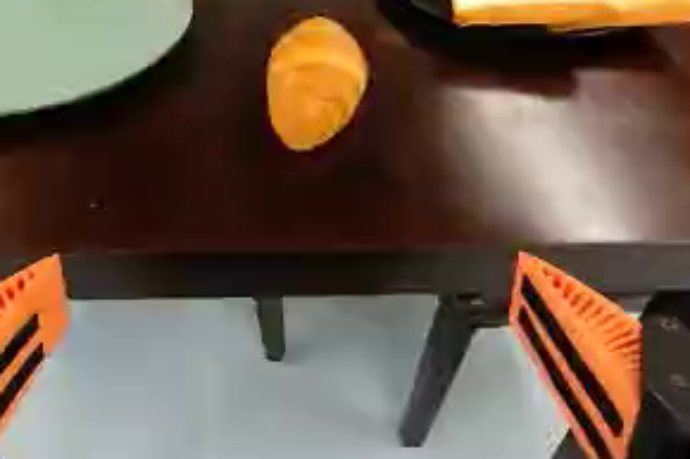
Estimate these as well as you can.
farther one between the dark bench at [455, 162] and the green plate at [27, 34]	the green plate
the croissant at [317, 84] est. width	2.5 in
